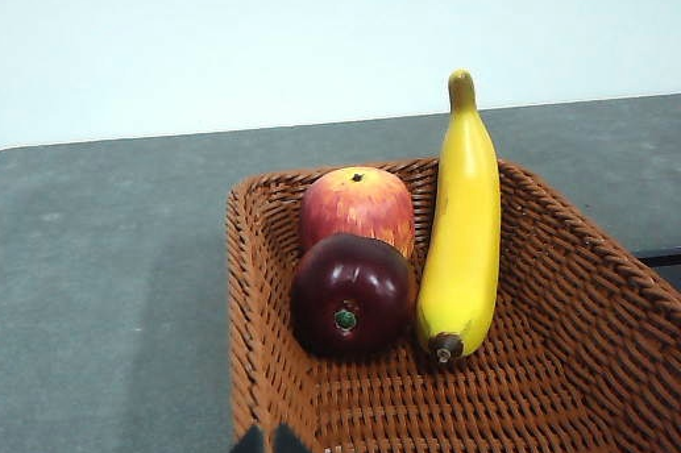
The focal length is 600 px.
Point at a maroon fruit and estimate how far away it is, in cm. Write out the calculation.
Pixel: (354, 289)
Opposite edges: (291, 294), (415, 294)
Size in the image = 415 - 291 = 124 px
Actual size ~ 6.2 cm
Depth = focal length * actual size / size in the image = 600 * 6.2 / 124 = 30.0 cm
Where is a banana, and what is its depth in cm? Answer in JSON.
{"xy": [457, 298], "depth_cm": 29.1}
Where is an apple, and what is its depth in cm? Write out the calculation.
Pixel: (360, 200)
Opposite edges: (301, 206), (413, 213)
Size in the image = sqrt((413 - 301)**2 + (213 - 206)**2) = 112 px
Actual size ~ 6.4 cm
Depth = focal length * actual size / size in the image = 600 * 6.4 / 112 = 34.3 cm
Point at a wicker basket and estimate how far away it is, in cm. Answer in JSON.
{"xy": [532, 449], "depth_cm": 26.1}
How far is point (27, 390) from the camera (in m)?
0.323
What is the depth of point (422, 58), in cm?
68.6
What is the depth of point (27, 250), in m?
0.465
